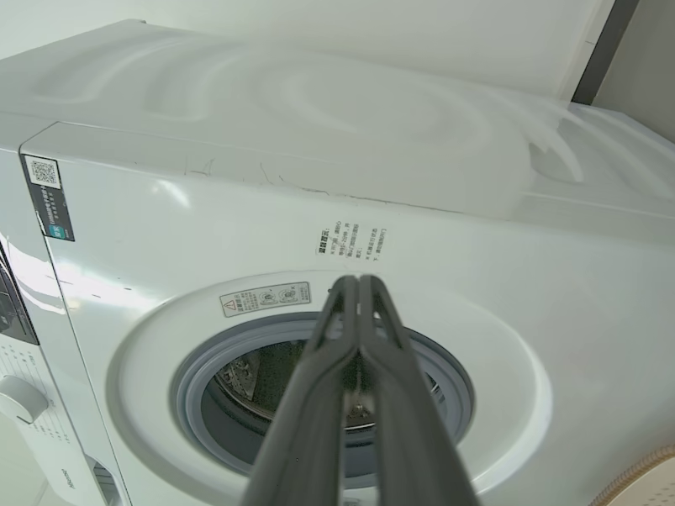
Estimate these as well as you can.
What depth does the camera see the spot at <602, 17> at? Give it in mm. The camera is 748 mm from the spot at <602, 17>.
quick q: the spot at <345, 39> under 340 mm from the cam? No
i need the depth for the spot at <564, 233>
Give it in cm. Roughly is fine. Roughly 31 cm.
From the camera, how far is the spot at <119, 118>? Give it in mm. Its depth is about 337 mm.
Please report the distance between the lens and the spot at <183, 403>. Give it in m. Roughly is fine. Approximately 0.46 m.
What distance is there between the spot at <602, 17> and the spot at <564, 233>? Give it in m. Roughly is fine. The distance is about 0.69 m.
